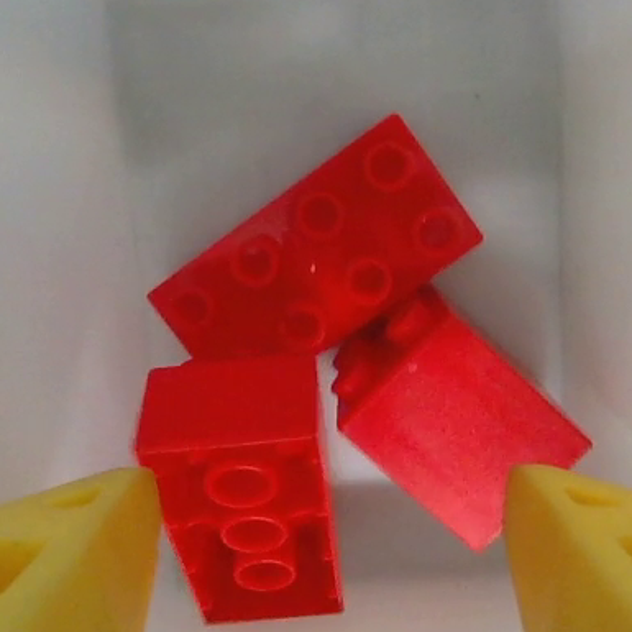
Operator: If the red lego near (x=371, y=224) drifted to the right in the image and the red rectangular plastic brick near (x=230, y=467) didn't move, would the two get closer horizontally?
Robot: no
Operator: To nest the red rectangular plastic brick near (x=230, y=467) onto the red lego near (x=371, y=224), which horizontal direction must the red rectangular plastic brick near (x=230, y=467) move as the camera sees it: left or right?
Robot: right
